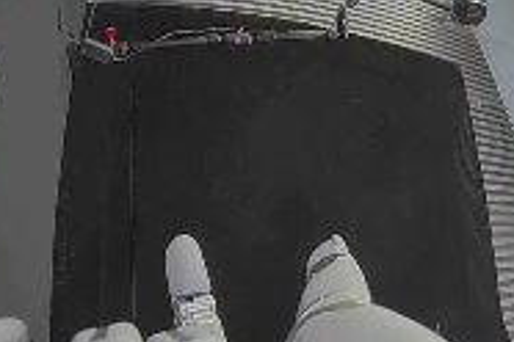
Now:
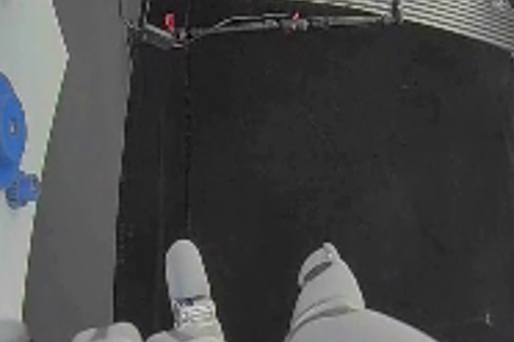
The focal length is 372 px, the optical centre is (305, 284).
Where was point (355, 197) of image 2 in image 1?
[301, 212]
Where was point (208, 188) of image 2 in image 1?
[151, 207]
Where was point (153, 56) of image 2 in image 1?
[94, 71]
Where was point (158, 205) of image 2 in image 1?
[101, 225]
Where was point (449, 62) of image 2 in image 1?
[396, 75]
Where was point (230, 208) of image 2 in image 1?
[174, 226]
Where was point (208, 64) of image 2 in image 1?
[152, 79]
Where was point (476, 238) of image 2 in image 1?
[424, 250]
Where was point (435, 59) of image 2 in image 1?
[382, 73]
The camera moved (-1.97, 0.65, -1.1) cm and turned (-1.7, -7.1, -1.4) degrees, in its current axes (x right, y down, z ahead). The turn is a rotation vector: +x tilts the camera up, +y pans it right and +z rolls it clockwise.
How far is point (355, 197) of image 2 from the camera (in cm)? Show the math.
In image 1: (301, 212)
Lens distortion: too large to triangulate
Depth ≈ 101.1 cm
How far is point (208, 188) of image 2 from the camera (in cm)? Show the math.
In image 1: (151, 207)
Lens distortion: too large to triangulate
Depth ≈ 89.6 cm
